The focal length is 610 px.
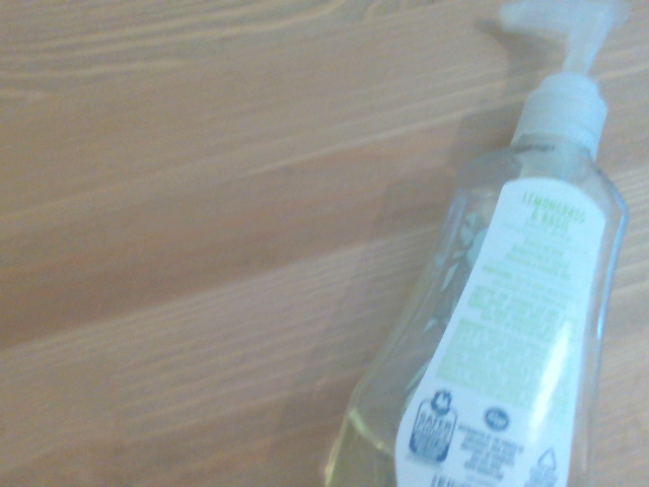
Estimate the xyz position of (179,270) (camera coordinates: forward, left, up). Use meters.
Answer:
(0.211, 0.049, -0.007)

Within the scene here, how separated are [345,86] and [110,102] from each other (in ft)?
0.28

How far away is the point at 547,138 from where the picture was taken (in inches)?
7.60

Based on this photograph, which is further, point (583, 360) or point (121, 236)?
point (121, 236)

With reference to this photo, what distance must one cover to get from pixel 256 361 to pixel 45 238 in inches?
3.29

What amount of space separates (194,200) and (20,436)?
0.09 meters

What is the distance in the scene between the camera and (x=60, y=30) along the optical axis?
22.9cm

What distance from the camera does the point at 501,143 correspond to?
228 millimetres

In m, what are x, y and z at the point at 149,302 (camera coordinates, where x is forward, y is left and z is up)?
(0.208, 0.058, -0.018)

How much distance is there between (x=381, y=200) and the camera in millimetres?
221

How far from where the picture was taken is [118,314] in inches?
8.14

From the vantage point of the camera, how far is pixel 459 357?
17.0 centimetres

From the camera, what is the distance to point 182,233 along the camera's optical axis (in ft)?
0.70

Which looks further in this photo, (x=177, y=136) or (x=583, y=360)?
(x=177, y=136)

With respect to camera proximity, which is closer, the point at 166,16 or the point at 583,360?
the point at 583,360

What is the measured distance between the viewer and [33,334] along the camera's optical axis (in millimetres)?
204

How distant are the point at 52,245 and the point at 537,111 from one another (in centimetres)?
16.8

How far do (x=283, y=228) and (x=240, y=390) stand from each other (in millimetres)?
57

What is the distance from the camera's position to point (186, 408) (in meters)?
0.20

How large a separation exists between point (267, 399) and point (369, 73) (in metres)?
0.12

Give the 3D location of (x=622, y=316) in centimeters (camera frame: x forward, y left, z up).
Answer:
(21.6, -10.5, -2.3)
